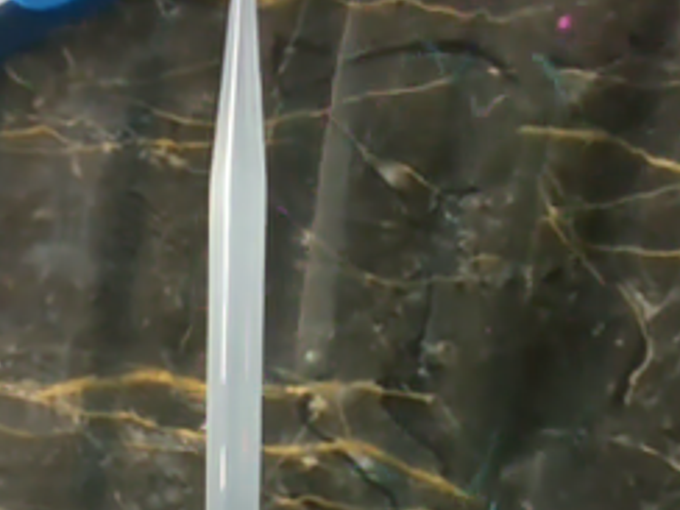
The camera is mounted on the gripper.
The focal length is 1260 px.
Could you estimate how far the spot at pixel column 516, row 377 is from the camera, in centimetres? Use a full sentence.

Measured from the camera, the spot at pixel column 516, row 377 is 31.8 centimetres away.

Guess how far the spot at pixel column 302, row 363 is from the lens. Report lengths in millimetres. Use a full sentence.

From where the picture was taken, the spot at pixel column 302, row 363 is about 323 millimetres away.

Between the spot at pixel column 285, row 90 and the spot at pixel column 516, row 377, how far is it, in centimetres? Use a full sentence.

The distance from the spot at pixel column 516, row 377 to the spot at pixel column 285, row 90 is 9.2 centimetres.

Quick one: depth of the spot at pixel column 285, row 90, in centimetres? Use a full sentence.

Seen from the camera, the spot at pixel column 285, row 90 lies at a depth of 31.1 centimetres.

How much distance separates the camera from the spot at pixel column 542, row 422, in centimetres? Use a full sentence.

From the lens, the spot at pixel column 542, row 422 is about 32.0 centimetres away.

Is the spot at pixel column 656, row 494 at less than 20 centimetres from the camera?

Nope.

